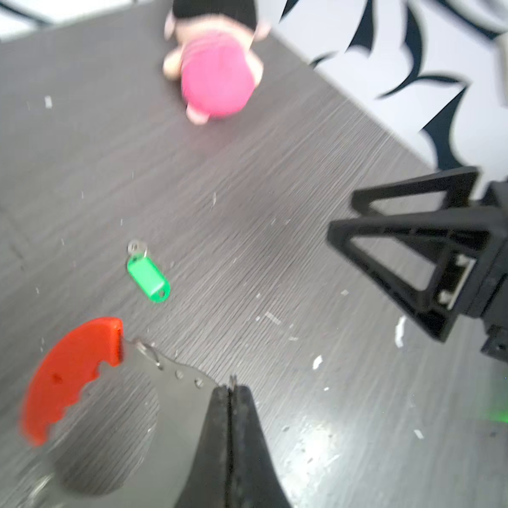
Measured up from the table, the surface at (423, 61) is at 7.1 centimeters.
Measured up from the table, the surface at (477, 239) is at 18.2 centimeters.
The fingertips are 16.1 centimeters off the table.
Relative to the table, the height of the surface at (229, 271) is 0.0 centimeters.
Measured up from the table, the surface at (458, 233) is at 17.8 centimeters.
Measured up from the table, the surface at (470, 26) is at 13.2 centimeters.
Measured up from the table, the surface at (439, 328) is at 14.5 centimeters.
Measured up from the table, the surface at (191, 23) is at 5.5 centimeters.
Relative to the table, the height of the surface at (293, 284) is 0.0 centimeters.
